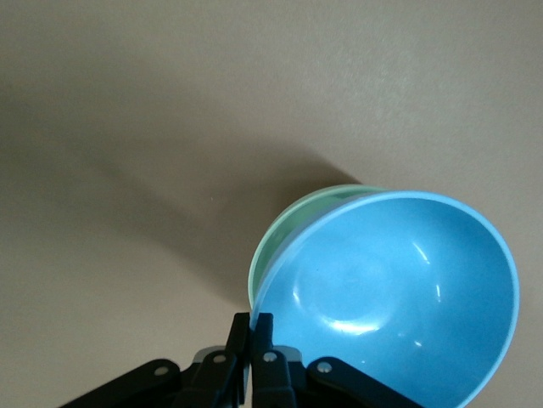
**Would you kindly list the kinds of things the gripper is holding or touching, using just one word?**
Bowls

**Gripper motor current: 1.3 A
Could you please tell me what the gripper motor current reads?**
It reads 1.3 A

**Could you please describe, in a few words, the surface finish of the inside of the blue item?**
Smooth and glossy

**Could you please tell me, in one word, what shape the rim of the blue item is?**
Round

**Find which of the surface at (178, 303) and the blue bowl located at (390, 297) lies farther from the camera.**
surface at (178, 303)

**The blue bowl located at (390, 297) is how far from the surface at (508, 81)? Answer in millimeters. Number only.**
175

